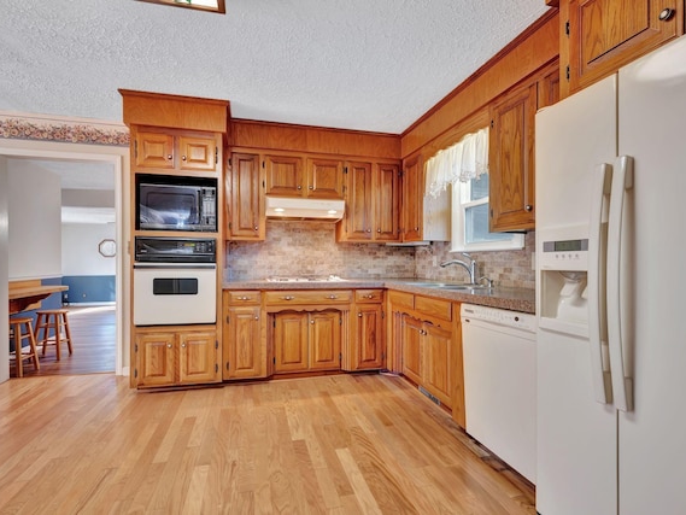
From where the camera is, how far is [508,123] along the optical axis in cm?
226

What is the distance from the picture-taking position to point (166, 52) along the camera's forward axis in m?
2.24

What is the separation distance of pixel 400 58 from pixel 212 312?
97.0 inches

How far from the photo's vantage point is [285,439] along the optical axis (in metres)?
2.17

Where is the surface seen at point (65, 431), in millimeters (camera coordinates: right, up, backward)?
(-1810, -1132, -2263)

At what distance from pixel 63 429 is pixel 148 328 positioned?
0.87 m

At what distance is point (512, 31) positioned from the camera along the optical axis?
208 centimetres

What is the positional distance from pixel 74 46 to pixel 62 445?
96.3 inches

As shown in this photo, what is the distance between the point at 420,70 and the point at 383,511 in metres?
2.64

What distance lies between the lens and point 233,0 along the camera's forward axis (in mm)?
1797

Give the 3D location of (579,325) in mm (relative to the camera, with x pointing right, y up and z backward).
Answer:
(854, -244, -1290)

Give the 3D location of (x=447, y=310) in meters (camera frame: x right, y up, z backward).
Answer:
(0.71, -0.36, -2.39)

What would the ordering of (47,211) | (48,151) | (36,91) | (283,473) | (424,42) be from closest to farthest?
1. (283,473)
2. (424,42)
3. (36,91)
4. (48,151)
5. (47,211)

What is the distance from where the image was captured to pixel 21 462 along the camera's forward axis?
1.90 m

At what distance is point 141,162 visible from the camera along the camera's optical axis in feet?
9.57

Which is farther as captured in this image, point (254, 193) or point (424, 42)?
point (254, 193)

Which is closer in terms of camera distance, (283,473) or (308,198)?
(283,473)

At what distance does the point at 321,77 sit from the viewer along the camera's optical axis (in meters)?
2.58

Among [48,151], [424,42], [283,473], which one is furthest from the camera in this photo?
[48,151]

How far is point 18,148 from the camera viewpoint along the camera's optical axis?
3.18 m

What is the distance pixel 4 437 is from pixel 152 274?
4.44ft

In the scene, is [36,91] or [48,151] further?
[48,151]

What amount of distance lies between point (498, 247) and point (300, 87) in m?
1.97
